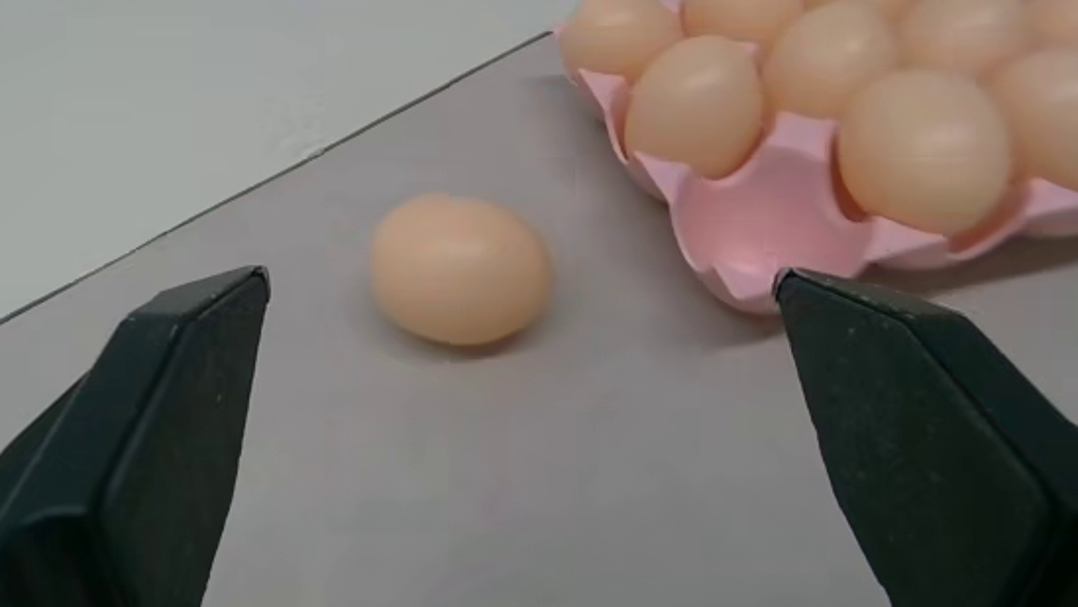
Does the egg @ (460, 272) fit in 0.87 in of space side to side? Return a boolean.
false
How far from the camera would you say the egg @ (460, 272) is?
It's 0.188 m away.
